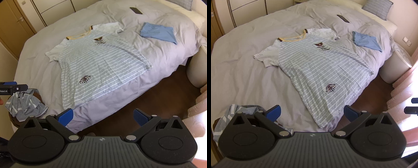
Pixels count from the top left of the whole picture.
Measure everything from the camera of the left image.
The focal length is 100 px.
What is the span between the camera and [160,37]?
53.8 centimetres

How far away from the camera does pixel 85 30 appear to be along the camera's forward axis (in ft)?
2.555

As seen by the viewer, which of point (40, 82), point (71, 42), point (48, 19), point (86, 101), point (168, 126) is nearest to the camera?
point (168, 126)

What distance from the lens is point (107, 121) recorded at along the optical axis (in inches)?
35.89

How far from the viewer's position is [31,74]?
627 mm

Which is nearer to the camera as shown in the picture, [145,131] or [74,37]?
[145,131]

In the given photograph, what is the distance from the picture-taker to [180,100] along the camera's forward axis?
835mm

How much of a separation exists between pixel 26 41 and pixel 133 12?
1567 millimetres

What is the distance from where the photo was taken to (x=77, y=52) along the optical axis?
0.603 m

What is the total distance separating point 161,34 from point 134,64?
400mm

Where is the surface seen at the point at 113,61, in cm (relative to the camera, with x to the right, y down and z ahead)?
(5.1, -14.5, 50.3)

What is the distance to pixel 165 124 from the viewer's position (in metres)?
0.074

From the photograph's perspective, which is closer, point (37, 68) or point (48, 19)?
point (37, 68)

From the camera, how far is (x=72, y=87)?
474 mm

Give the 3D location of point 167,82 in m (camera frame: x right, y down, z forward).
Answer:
(0.757, -0.077, 0.960)

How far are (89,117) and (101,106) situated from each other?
0.092 m

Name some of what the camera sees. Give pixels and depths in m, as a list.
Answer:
- crumpled grey-and-white striped garment (24,103): 0.377 m
- dark wooden floor (161,93): 0.925 m

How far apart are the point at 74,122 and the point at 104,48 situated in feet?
1.542
